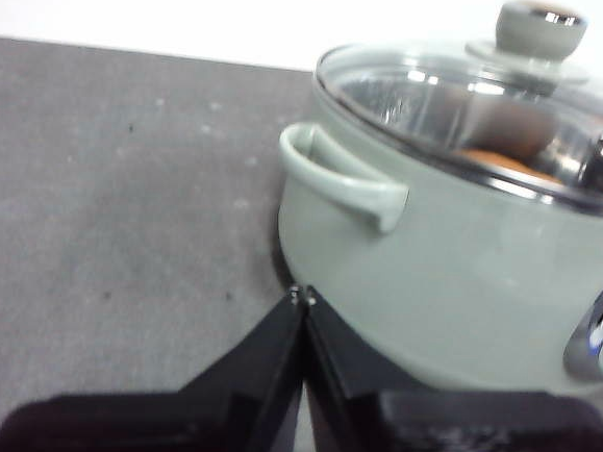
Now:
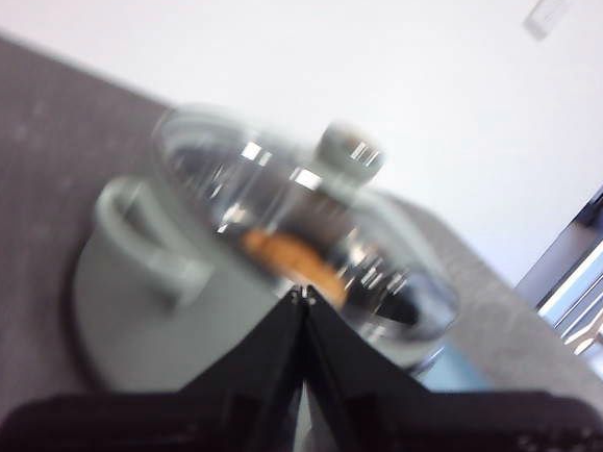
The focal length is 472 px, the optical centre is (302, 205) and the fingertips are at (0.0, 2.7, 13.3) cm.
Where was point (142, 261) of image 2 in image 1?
[336, 190]
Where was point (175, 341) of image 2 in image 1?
[388, 265]
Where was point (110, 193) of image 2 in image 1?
[290, 136]
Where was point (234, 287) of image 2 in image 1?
[441, 196]
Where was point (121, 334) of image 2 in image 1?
[333, 270]
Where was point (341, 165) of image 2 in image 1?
[530, 45]
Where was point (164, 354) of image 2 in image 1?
[380, 281]
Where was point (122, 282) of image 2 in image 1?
[322, 221]
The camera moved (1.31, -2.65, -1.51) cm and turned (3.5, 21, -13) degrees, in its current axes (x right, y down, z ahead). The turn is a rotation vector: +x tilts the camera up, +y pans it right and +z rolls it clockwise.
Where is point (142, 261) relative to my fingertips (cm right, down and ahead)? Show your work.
Same point in image 1: (336, 190)
Lens distortion: small
With the camera's turn undone = (336, 190) rotated by (-3.5, -21, 13) degrees = (160, 207)
Shift in y = 207 - 261 = -54 px
Pixels from centre = 207 - 205 = 2 px
Depth = (focal length × move down - pixels from centre × move ahead) / shift = (472 × (-2.65) - 2 × (-1.51)) / (-54) = (-1250.8 - (-3.02)) / (-54) = -1247.78 / (-54) = 23.1 cm
Right of the camera = (x - centre x) × depth / focal length = (142 - 302) × 23.1 / 472 = -7.8 cm
Down from the camera = (y - centre y) × depth / focal length = (261 - 205) × 23.1 / 472 = 2.7 cm
Offset = (right, down, depth) - fingertips = (-7.8, 2.7, 23.1) - (0.0, 2.7, 13.3) = (-7.8, 0.0, 9.8) cm
Would closing now pinch that exact spot? no
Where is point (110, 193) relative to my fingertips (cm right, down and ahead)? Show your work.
Same point in image 1: (290, 136)
Lens distortion: small
With the camera's turn undone = (290, 136) rotated by (-3.5, -21, 13) degrees = (124, 140)
Shift in y = 140 - 193 = -53 px
Pixels from centre = 140 - 205 = -65 px
Depth = (focal length × move down - pixels from centre × move ahead) / shift = (472 × (-2.65) - (-65) × (-1.51)) / (-53) = (-1250.8 - 98.15) / (-53) = -1348.95 / (-53) = 25.5 cm
Right of the camera = (x - centre x) × depth / focal length = (110 - 302) × 25.5 / 472 = -10.4 cm
Down from the camera = (y - centre y) × depth / focal length = (193 - 205) × 25.5 / 472 = -0.6 cm
Offset = (right, down, depth) - fingertips = (-10.4, -0.6, 25.5) - (0.0, 2.7, 13.3) = (-10.4, -3.3, 12.2) cm
Would closing now pinch that exact spot? no
